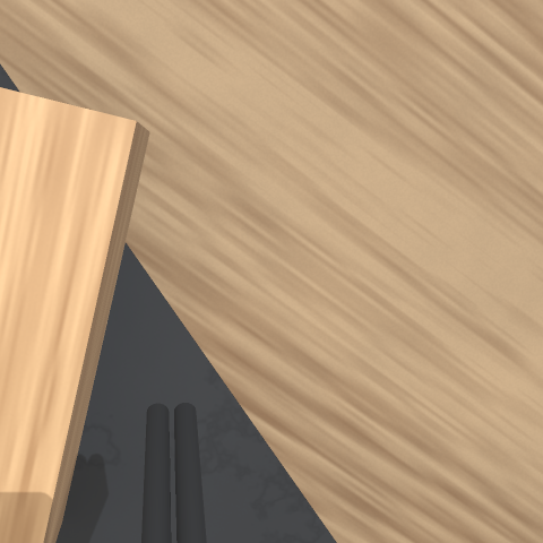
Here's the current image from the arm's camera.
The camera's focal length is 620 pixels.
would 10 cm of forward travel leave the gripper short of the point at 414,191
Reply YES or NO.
NO

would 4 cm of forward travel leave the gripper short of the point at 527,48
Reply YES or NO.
YES

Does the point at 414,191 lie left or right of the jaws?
Right

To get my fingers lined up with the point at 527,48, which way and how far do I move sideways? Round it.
Right 11 cm

